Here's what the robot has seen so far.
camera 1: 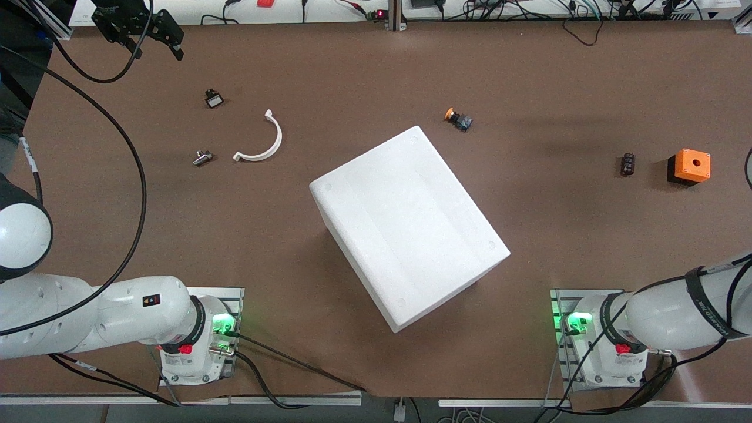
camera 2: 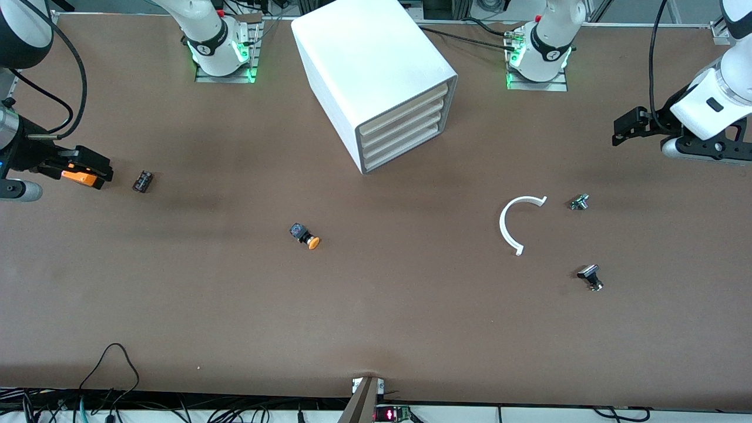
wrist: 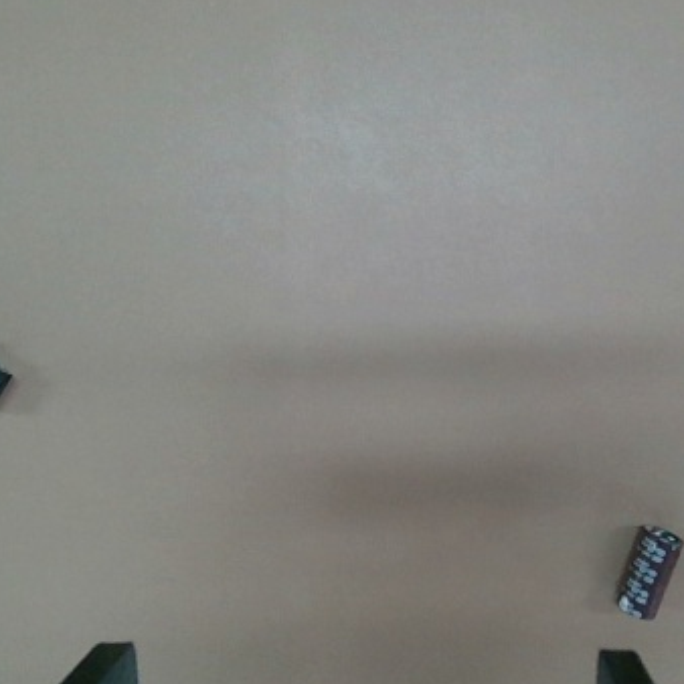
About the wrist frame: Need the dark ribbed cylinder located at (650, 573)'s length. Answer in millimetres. 65 mm
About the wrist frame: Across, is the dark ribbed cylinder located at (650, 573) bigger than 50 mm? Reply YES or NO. NO
